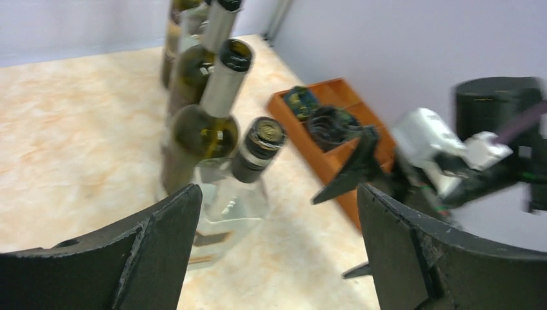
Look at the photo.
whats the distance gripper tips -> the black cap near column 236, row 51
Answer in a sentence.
Measured at the fingertips, my distance to the black cap near column 236, row 51 is 12.6 cm.
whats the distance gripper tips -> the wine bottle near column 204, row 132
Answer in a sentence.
Measured at the fingertips, my distance to the wine bottle near column 204, row 132 is 14.7 cm.
